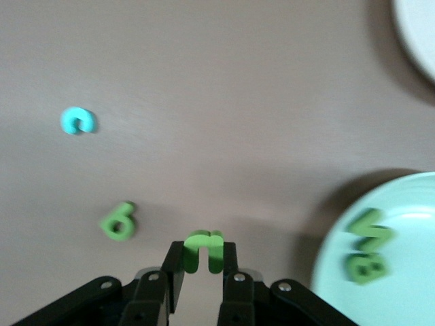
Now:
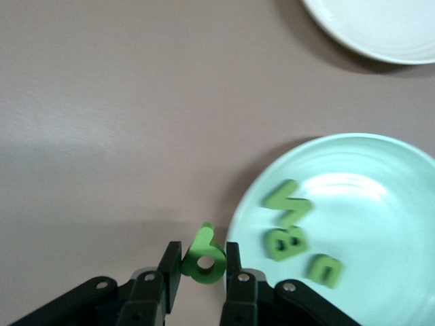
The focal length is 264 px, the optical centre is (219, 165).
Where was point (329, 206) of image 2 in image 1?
[411, 235]
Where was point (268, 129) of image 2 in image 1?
[354, 157]
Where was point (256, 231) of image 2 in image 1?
[338, 254]
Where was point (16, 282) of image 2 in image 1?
hidden
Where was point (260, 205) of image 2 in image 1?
[344, 231]
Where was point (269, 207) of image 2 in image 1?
[352, 233]
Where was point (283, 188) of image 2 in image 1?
[367, 216]
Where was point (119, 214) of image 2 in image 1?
[209, 230]
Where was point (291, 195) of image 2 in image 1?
[376, 223]
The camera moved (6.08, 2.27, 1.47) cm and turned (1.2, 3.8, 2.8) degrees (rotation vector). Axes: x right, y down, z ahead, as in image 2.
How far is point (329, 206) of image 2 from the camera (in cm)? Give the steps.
Match in image 1: (411, 235)
Lens distortion: small
Corrected for the turn = (411, 235) rotated by (-1.2, -3.8, -2.8) degrees = (389, 229)
Parallax in x = 389 - 329 = 60 px
Pixels from centre = 389 - 219 = 170 px
Depth = (focal length * move right - pixels from centre * move ahead) / parallax = (264 * 6.08 - 170 * 1.47) / 60 = (1605.12 - 249.9) / 60 = 1355.22 / 60 = 22.6 cm
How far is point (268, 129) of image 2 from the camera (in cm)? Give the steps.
Match in image 1: (354, 157)
Lens distortion: small
Corrected for the turn = (354, 157) rotated by (-1.2, -3.8, -2.8) degrees = (332, 157)
Parallax in x = 332 - 268 = 64 px
Pixels from centre = 332 - 219 = 113 px
Depth = (focal length * move right - pixels from centre * move ahead) / parallax = (264 * 6.08 - 113 * 1.47) / 64 = (1605.12 - 166.11) / 64 = 1439.01 / 64 = 22.5 cm
